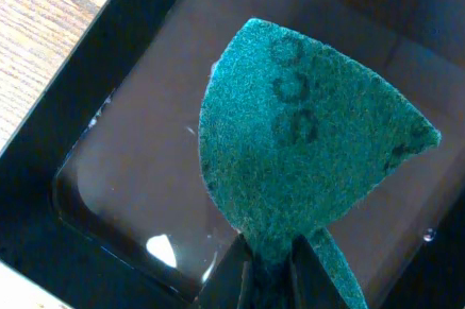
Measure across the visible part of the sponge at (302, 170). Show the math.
Physical size ≈ 5.2 cm
Endpoints: (256, 253), (361, 66)
Size in pixels = sqrt((361 - 256)^2 + (253 - 66)^2) = 214 px
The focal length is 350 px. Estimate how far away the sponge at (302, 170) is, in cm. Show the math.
Depth = focal length * physical size / size in pixels = 350 * 5.2 / 214 = 8.5 cm
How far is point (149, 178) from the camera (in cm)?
17.2
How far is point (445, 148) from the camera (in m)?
0.176
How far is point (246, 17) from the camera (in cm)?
17.2
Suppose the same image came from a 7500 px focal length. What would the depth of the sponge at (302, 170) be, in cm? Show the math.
Depth = focal length * physical size / size in pixels = 7500 * 5.2 / 214 = 182.2 cm
